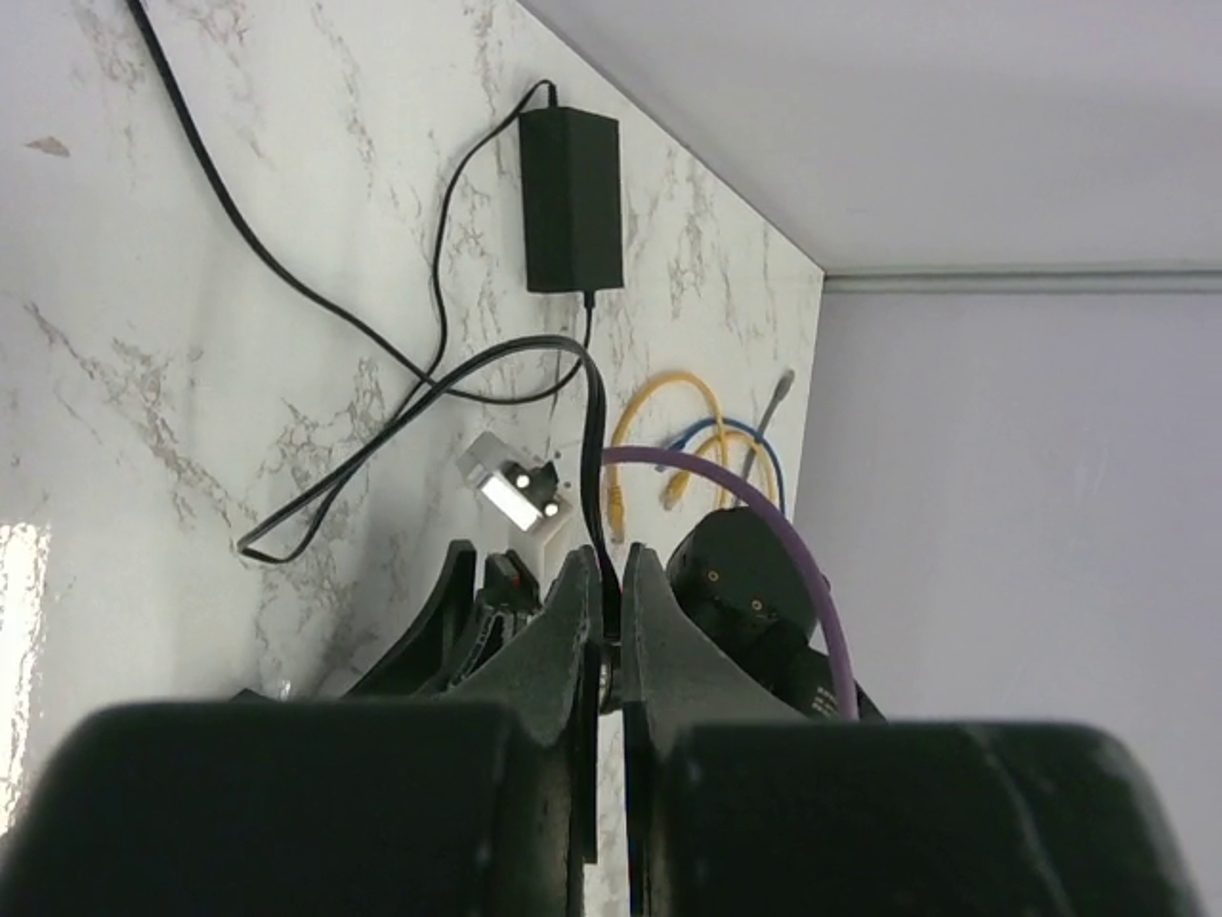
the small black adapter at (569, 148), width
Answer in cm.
6.1 cm
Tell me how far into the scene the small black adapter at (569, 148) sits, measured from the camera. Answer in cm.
42.6 cm
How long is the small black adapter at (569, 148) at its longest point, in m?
0.102 m
